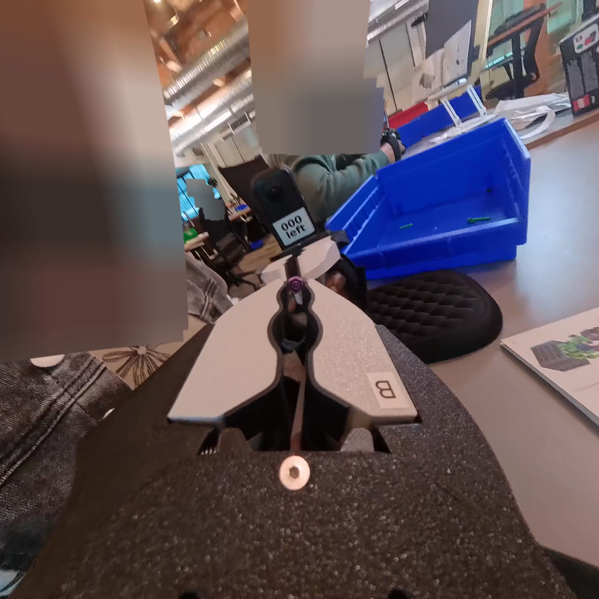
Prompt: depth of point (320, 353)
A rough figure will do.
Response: 0.08 m.

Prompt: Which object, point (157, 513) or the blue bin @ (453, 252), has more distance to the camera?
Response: The blue bin @ (453, 252).

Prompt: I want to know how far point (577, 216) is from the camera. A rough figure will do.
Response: 0.29 m.

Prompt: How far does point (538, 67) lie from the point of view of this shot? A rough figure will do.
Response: 2.95 m.

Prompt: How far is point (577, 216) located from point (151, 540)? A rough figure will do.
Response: 0.44 m.

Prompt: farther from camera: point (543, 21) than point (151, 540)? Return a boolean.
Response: True

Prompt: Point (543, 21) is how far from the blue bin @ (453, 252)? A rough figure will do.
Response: 4.74 m.

